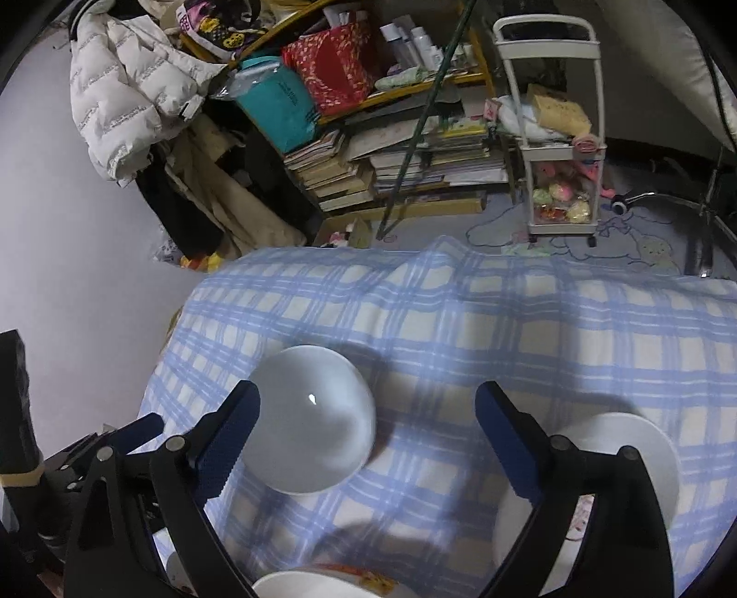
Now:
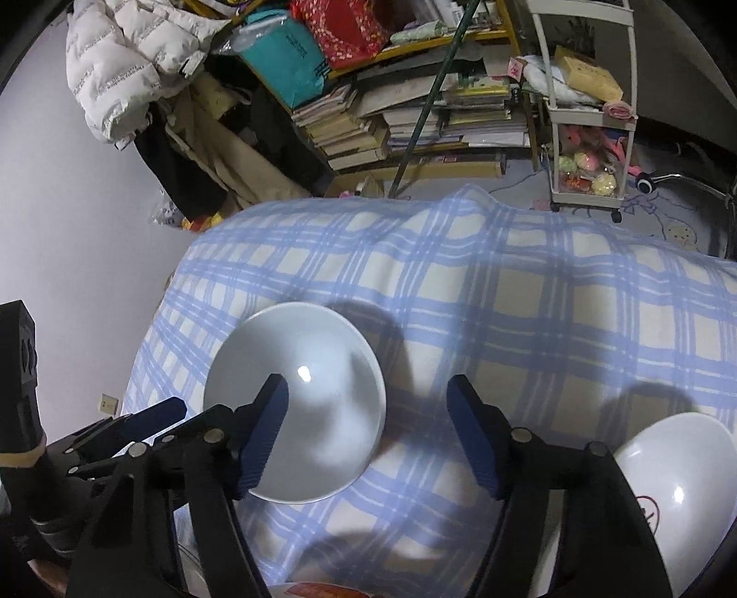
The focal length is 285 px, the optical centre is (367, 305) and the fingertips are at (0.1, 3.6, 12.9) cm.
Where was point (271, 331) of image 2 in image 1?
[285, 369]
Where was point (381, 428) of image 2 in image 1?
[373, 438]
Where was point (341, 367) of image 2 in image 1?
[342, 394]
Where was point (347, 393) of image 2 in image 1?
[346, 413]
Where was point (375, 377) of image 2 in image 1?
[368, 400]
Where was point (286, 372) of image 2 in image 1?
[297, 400]
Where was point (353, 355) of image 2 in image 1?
[350, 384]
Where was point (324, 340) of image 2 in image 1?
[329, 374]
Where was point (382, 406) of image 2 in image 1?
[373, 422]
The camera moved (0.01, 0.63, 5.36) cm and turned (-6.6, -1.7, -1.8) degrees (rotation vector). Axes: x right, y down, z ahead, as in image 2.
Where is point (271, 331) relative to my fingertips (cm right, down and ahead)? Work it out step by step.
Match in image 1: (285, 369)
Lens distortion: small
With the camera's turn undone = (285, 369) rotated by (6.6, 1.7, 1.8) degrees = (294, 332)
Shift in x = 294 - 271 = 23 px
Pixels from centre = 294 - 367 = -73 px
Depth = (focal length · move right - pixels from centre · move ahead) / shift = (285 · 0.01 - (-73) · 5.36) / 23 = (2.85 - (-391.28)) / 23 = 394.13 / 23 = 17.1 cm
Right of the camera ≈ -6.1 cm
Down from the camera ≈ 1.7 cm
Offset = (right, down, depth) - fingertips = (-6.1, 1.7, 17.1) - (0.1, 3.6, 12.9) = (-6.2, -1.9, 4.2) cm
Would the fingertips close on that exact spot? no
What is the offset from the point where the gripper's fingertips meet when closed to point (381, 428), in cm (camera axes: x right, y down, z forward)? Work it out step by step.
Match in image 1: (373, 438)
Lens distortion: too large to triangulate
Estimated depth ≈ 11.8 cm
Right of the camera ≈ 0.6 cm
Down from the camera ≈ 5.5 cm
Offset = (right, down, depth) - fingertips = (0.6, 5.5, 11.8) - (0.1, 3.6, 12.9) = (0.5, 1.9, -1.1) cm
Would the fingertips close on that exact spot? maybe
